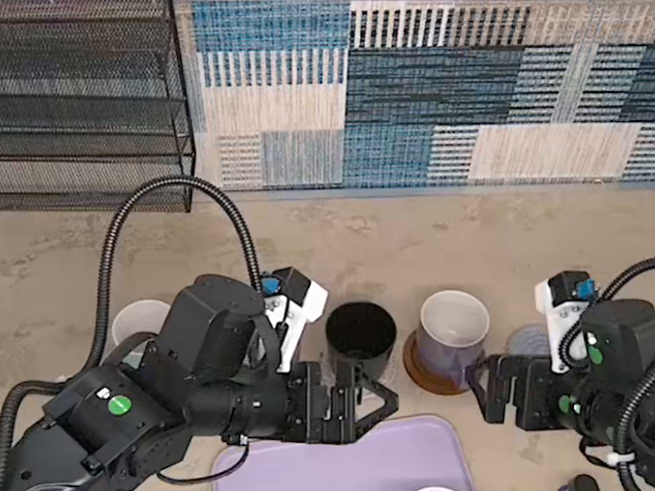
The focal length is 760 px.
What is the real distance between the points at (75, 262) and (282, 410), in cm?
64.3
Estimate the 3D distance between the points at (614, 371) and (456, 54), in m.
0.62
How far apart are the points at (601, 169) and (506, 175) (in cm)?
15.2
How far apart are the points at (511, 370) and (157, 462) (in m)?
0.35
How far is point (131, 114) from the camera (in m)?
1.15
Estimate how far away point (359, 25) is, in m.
1.04
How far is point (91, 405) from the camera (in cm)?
51.5
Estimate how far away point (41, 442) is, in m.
0.49
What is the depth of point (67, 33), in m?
1.04
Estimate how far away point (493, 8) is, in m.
1.03
